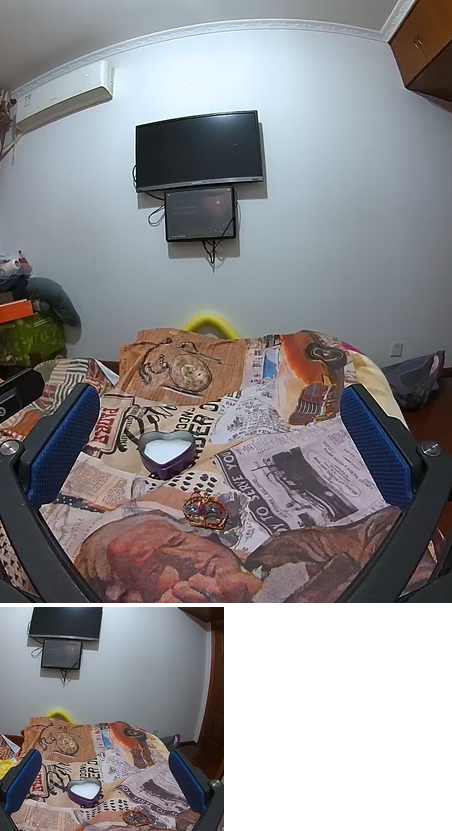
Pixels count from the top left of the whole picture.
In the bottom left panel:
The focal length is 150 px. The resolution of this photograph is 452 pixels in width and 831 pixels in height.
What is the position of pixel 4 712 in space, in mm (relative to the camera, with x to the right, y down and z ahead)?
(-1186, -47, 1363)

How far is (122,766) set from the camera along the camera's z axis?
1.822ft

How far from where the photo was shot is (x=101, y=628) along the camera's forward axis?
1412mm

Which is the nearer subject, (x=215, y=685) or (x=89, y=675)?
(x=89, y=675)

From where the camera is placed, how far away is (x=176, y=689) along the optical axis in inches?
74.39

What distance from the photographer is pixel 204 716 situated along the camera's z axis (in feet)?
6.681

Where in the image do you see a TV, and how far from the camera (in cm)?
(65, 620), 122.4 cm

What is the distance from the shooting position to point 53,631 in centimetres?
122.9

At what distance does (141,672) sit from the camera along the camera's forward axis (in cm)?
168.4

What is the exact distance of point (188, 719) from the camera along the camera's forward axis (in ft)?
6.931

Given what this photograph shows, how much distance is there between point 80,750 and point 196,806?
74.4 centimetres

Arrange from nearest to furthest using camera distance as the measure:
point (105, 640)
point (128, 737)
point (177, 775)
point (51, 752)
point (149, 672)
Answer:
1. point (177, 775)
2. point (51, 752)
3. point (128, 737)
4. point (105, 640)
5. point (149, 672)

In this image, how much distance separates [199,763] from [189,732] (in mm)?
591

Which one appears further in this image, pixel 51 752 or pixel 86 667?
pixel 86 667

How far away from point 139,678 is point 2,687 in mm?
1555

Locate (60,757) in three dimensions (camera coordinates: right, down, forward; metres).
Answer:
(-0.239, 0.183, 0.666)

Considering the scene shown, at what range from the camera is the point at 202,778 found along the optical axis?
76 millimetres

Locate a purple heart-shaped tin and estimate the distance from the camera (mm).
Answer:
[83, 792], 398 mm

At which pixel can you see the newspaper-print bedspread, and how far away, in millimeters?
(95, 765), 556 millimeters

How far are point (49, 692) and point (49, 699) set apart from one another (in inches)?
2.78
